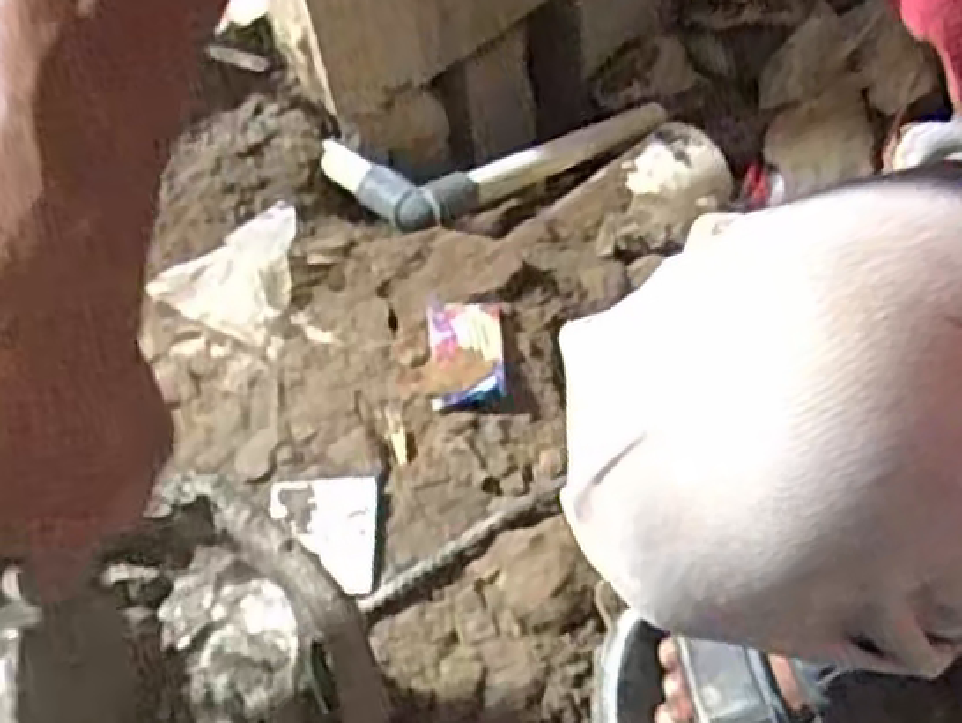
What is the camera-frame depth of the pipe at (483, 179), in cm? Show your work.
Opposite edges: (321, 160), (667, 119)
True span parallel to the image plane ≈ 29.2 cm
Apparent span = sqrt((667 - 321)^2 + (160 - 119)^2) = 348 px
Focal length ≈ 1180 px
Distance = focal length * true span / apparent span = 1180 * 29.2 / 348 = 99.0 cm
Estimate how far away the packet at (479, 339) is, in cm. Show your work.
Opposite edges: (466, 303), (466, 406)
True span parallel to the image plane ≈ 6.6 cm
Apparent span = 406 - 303 = 103 px
Distance = focal length * true span / apparent span = 1180 * 6.6 / 103 = 75.6 cm
